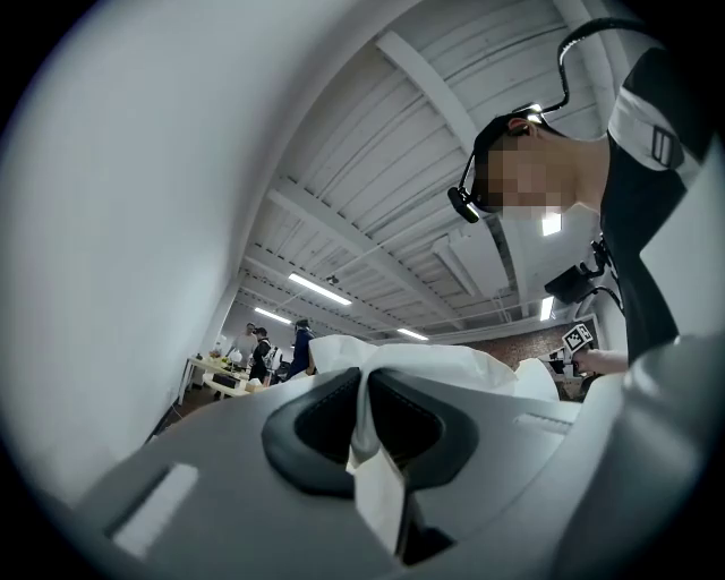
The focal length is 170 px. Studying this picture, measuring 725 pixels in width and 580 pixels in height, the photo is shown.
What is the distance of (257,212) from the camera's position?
1764 mm

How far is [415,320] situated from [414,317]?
175 millimetres

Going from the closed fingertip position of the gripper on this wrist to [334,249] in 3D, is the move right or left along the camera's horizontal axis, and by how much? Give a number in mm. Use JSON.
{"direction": "left", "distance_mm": 444}

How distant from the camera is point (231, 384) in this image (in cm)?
134.6

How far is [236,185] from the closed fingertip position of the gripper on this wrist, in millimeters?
1569

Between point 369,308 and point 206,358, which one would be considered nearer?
point 206,358

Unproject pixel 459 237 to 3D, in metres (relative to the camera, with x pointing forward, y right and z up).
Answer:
(1.821, 1.165, 0.599)

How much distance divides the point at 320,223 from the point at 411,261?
1.59 m

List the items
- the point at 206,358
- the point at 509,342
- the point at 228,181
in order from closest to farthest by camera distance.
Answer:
the point at 228,181, the point at 206,358, the point at 509,342

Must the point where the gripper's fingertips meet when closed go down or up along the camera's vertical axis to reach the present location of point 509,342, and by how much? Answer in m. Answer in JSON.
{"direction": "down", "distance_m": 1.370}

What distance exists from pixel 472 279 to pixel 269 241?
3459mm

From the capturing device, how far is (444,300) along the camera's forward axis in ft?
12.14

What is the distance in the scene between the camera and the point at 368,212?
2059mm

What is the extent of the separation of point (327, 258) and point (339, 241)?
3.105 feet

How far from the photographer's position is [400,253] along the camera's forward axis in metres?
2.63

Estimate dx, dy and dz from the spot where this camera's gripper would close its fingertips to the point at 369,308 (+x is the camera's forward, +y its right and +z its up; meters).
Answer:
(4.423, 0.233, -0.505)

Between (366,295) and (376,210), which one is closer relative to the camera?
(376,210)

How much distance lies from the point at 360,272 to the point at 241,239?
2102mm

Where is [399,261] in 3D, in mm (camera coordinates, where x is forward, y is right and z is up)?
(2797, 642, 447)

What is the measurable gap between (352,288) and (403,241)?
5.950ft

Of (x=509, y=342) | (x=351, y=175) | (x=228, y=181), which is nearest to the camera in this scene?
(x=228, y=181)

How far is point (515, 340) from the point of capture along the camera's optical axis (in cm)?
338.7

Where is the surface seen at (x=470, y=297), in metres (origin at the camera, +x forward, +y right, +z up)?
(3.393, 2.418, -0.211)

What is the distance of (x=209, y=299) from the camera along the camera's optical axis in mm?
2116

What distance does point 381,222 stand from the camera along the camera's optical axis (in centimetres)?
217.1

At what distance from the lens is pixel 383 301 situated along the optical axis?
425.5 centimetres
